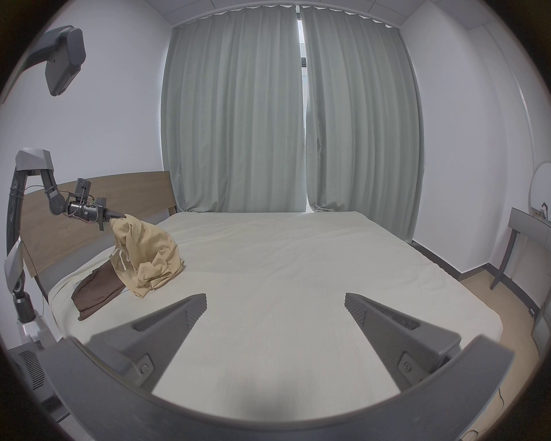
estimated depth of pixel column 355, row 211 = 1.5 metres
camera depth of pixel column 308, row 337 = 0.3 metres
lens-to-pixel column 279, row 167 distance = 1.4 metres
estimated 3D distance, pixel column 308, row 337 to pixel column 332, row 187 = 1.3 metres
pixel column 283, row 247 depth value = 0.8 metres
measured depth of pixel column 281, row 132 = 1.2 metres
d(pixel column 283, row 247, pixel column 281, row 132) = 1.1 metres
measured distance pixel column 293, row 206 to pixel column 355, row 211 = 0.7 metres
